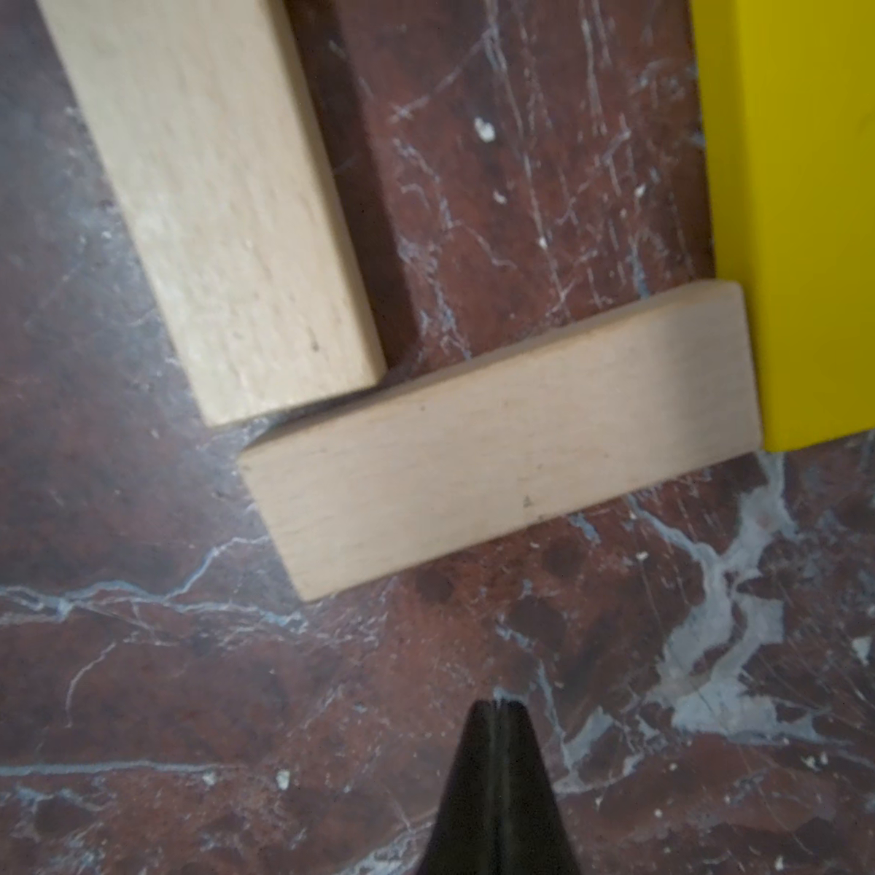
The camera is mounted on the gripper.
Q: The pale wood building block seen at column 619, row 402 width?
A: Roughly 2.9 cm
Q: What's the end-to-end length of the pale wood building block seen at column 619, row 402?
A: Roughly 8.9 cm
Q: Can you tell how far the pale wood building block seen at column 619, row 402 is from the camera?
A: Roughly 8.5 cm
